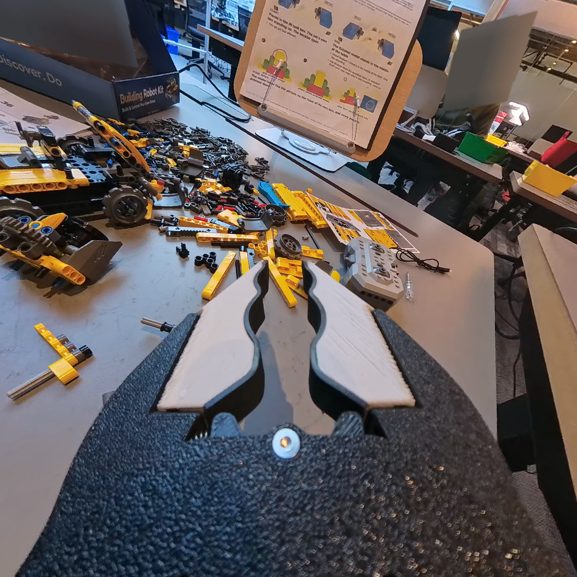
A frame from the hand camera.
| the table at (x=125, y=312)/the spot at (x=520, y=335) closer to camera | table at (x=125, y=312) |
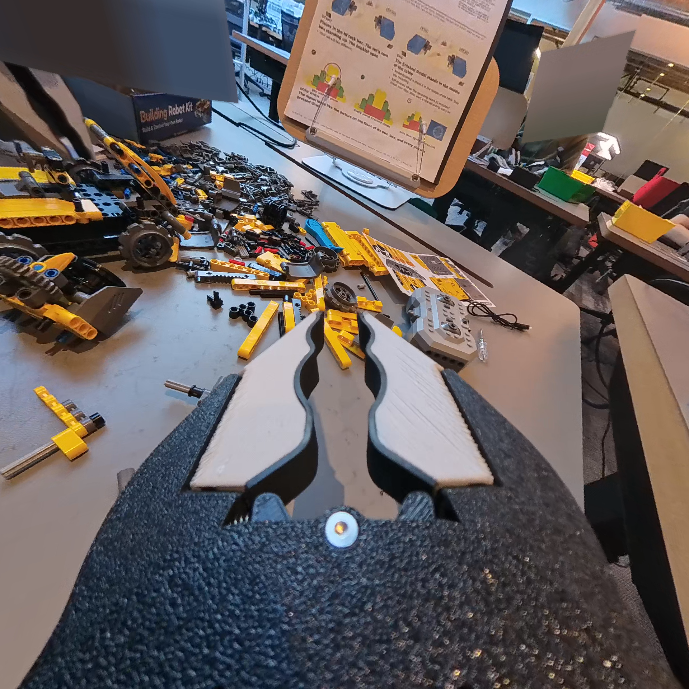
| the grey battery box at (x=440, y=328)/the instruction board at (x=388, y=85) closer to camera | grey battery box |
